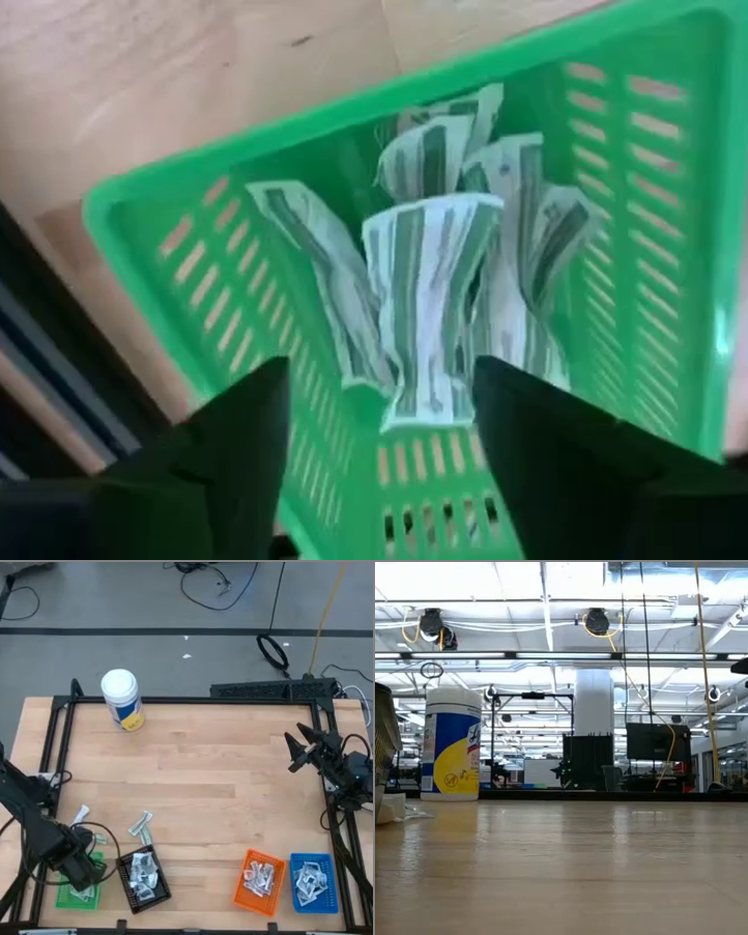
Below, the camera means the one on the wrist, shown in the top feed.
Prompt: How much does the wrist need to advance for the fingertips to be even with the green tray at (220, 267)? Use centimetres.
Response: 2.3

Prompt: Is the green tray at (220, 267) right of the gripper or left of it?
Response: left

